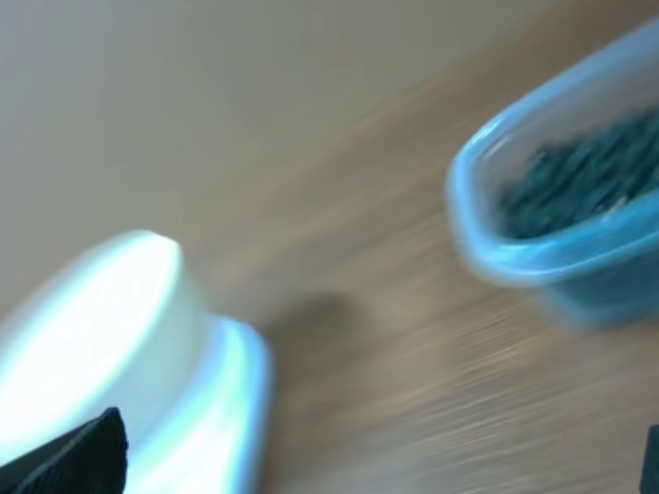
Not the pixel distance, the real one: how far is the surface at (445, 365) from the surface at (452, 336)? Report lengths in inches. about 0.7 in
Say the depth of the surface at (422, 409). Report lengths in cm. about 27.9 cm
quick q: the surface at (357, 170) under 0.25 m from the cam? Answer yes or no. no
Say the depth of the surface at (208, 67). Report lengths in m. about 0.579 m
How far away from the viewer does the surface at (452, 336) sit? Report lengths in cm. about 29.9 cm
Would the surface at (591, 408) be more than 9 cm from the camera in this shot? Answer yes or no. yes
